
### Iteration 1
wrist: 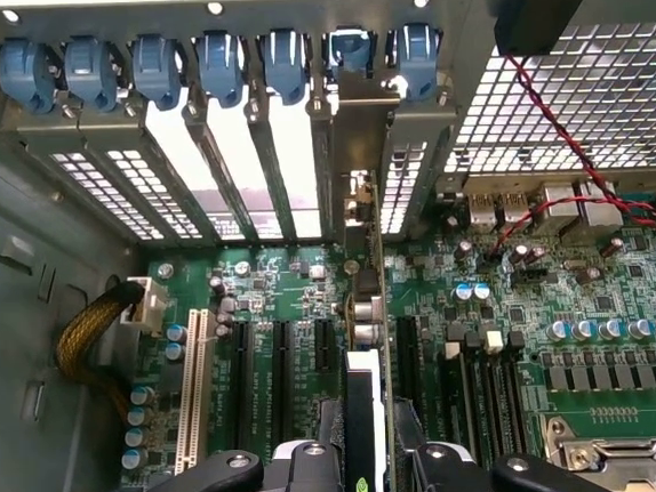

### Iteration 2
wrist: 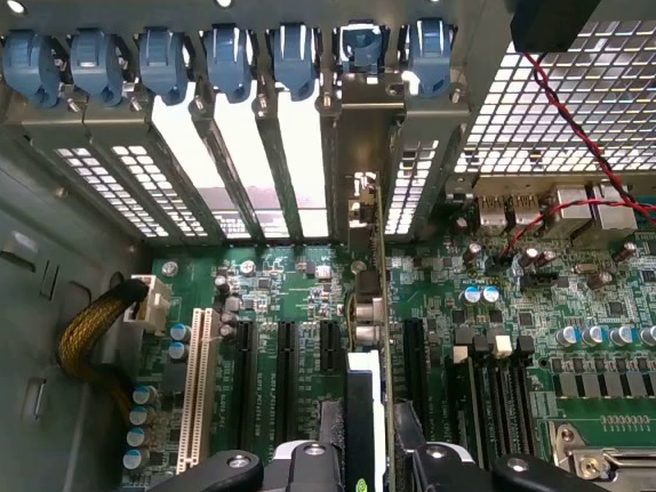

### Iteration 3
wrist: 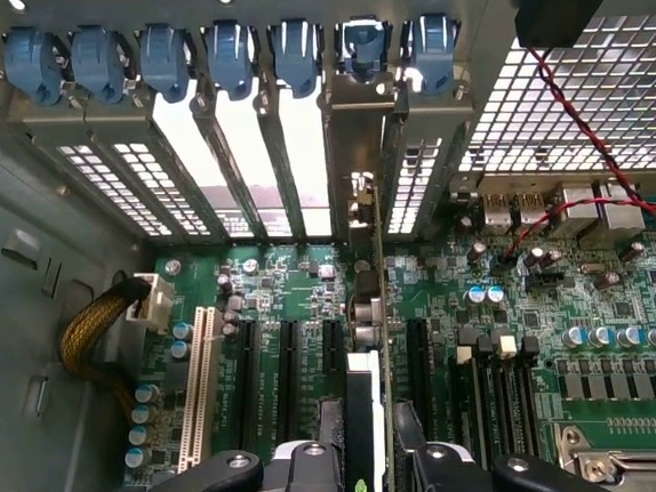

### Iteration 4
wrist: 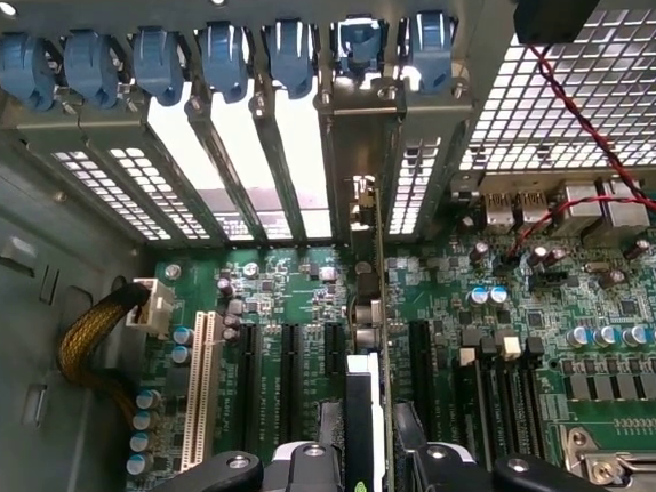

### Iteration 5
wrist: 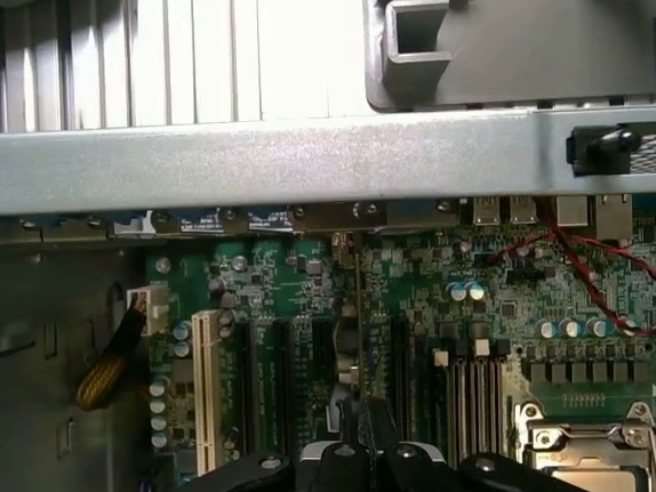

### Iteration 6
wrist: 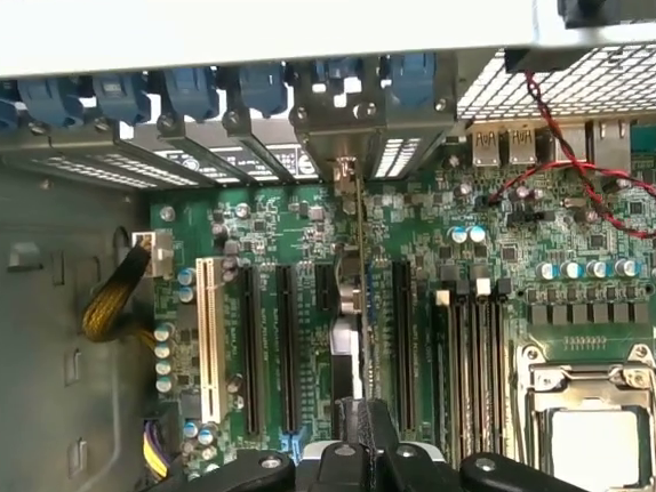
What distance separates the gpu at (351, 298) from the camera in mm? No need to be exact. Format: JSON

{"value_mm": 176}

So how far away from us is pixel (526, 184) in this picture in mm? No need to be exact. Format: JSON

{"value_mm": 234}

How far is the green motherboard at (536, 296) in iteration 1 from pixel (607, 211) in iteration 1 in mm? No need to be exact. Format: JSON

{"value_mm": 53}

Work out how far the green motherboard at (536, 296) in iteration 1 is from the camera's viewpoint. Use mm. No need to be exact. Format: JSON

{"value_mm": 233}

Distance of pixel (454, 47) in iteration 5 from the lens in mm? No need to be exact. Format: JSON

{"value_mm": 250}

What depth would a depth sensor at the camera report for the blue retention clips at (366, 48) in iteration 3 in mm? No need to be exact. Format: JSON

{"value_mm": 134}

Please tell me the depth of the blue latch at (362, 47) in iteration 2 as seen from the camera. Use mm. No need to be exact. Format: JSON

{"value_mm": 134}

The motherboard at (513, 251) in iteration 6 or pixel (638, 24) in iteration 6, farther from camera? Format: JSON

{"value": "motherboard at (513, 251) in iteration 6"}

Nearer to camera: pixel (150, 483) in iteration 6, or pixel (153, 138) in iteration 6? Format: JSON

{"value": "pixel (153, 138) in iteration 6"}

